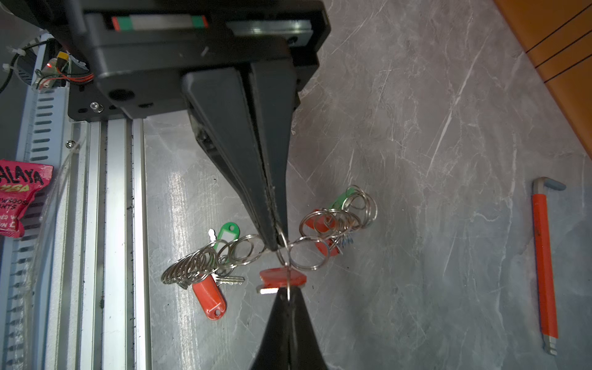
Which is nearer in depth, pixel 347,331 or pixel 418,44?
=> Pixel 347,331
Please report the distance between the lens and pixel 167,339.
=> 21.4 cm
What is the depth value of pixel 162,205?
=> 25.0 cm
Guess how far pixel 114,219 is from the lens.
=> 24.1 cm
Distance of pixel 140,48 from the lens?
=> 6.9 cm
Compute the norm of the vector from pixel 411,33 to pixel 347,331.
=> 47.5 cm
